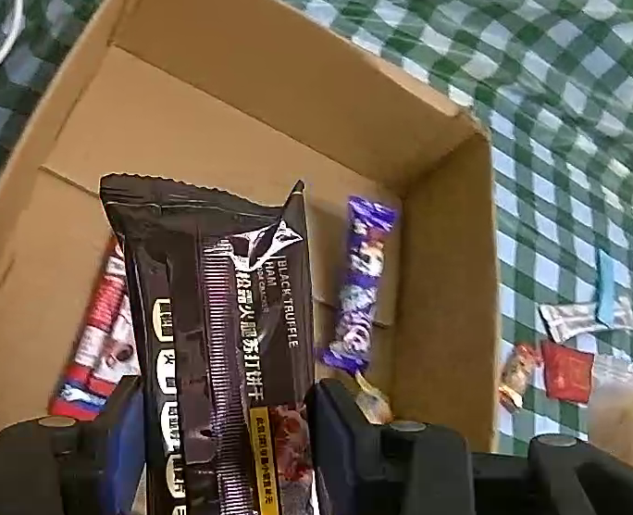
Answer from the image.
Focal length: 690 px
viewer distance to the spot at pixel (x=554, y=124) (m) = 0.78
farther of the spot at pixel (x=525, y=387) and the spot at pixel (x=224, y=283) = spot at pixel (x=525, y=387)
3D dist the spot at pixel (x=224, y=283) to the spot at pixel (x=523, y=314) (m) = 0.52
